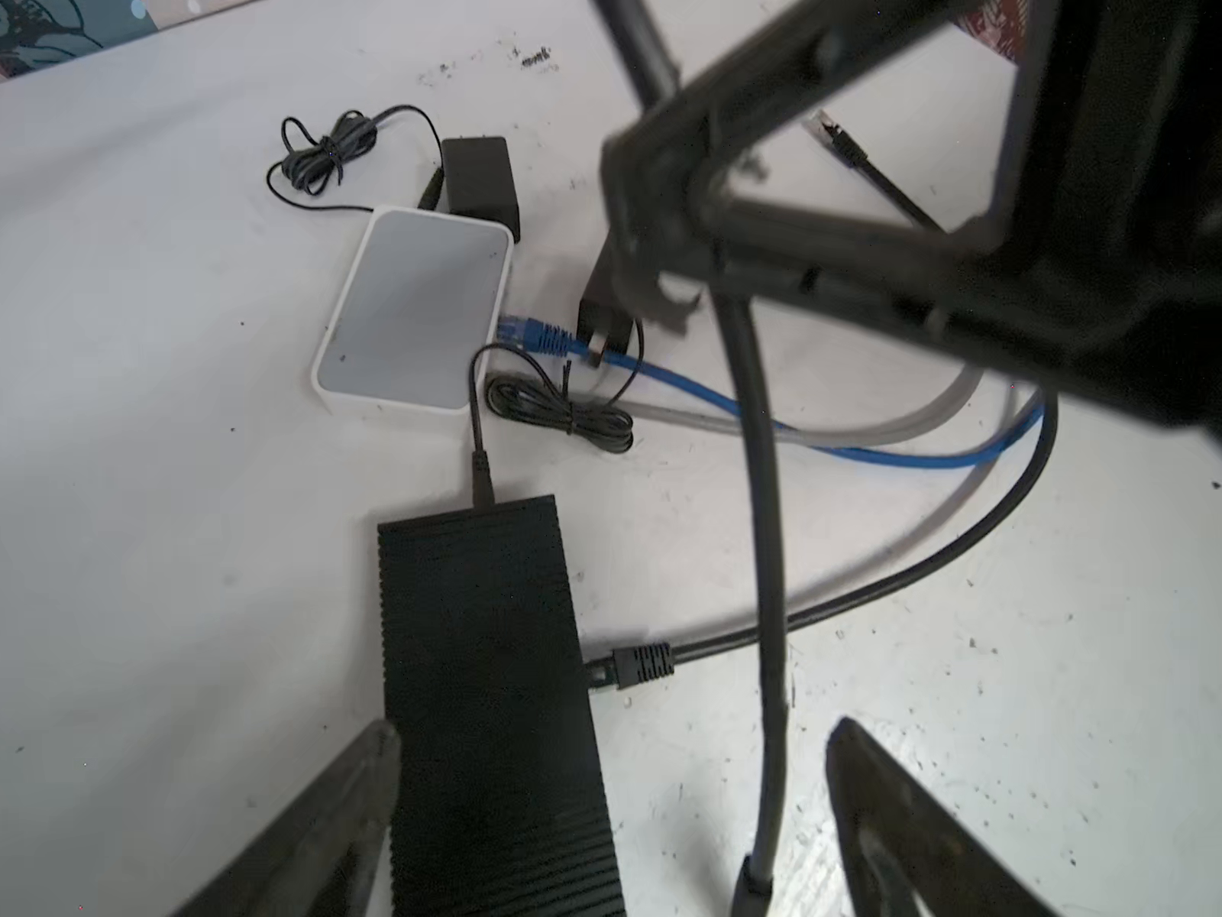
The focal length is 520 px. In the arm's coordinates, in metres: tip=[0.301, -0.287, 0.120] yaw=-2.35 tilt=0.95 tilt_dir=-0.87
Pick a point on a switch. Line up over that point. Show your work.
Switch: pixel (482, 675)
Where the gripper would land: (573, 740)
Error right in the image ≈ -0.031 m
Error up in the image ≈ 0.019 m
Image right, in the arm's axes = (cos(yaw), sin(yaw)) = (cos(-2.35), sin(-2.35)) = (-0.703, -0.711)
Image up, in the arm's axes = (-sin(yaw), cos(yaw)) = (0.711, -0.703)
Move = error right × image right + error up × image up = -0.031 × (-0.703, -0.711) + 0.019 × (0.711, -0.703) = (0.035, 0.009) m
Target = tip + move = (0.301, -0.287) + (0.035, 0.009) = (0.336, -0.278) m
Distance to move = √(0.035² + 0.009²) = 0.036 m
Lined up to begin with (within 0.02 m)? 0.036 ≥ 0.02, so no
